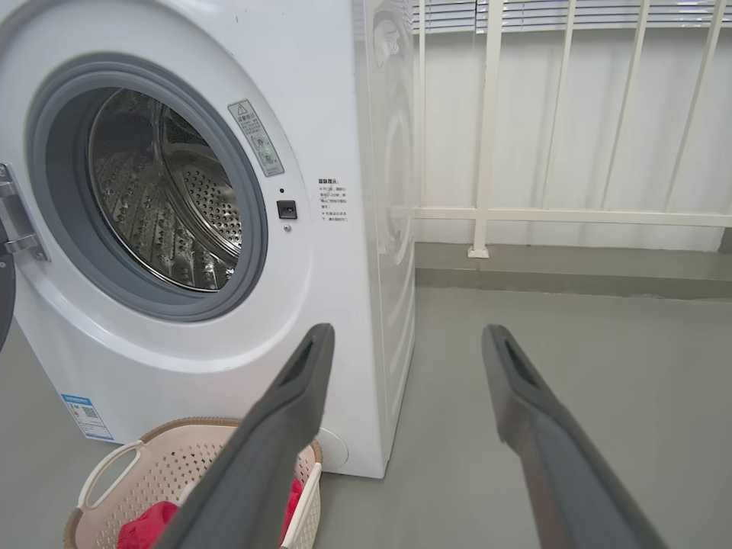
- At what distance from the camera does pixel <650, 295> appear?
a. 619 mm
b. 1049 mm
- b
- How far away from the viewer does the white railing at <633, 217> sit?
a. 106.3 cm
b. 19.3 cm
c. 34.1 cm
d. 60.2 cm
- a
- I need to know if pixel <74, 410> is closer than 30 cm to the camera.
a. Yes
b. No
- b
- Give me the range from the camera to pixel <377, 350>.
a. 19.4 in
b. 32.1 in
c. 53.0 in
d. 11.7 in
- a
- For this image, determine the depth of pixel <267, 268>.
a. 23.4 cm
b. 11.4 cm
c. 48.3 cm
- c
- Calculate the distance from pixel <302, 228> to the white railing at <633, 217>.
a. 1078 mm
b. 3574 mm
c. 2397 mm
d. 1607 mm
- a
